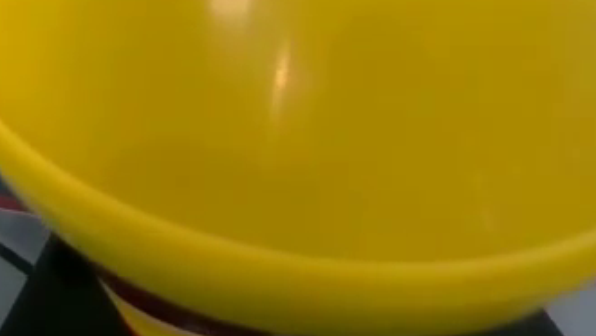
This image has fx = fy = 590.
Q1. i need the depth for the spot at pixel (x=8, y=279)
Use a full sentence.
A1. Along the camera's viewing axis, the spot at pixel (x=8, y=279) is 1.059 metres out.

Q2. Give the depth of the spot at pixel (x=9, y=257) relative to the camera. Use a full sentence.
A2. The spot at pixel (x=9, y=257) has a depth from the camera of 1.074 metres.

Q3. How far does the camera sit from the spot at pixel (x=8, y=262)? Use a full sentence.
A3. The camera is separated from the spot at pixel (x=8, y=262) by 1.073 metres.

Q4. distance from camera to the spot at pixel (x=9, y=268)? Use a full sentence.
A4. The photo places the spot at pixel (x=9, y=268) at a depth of 1.068 metres.

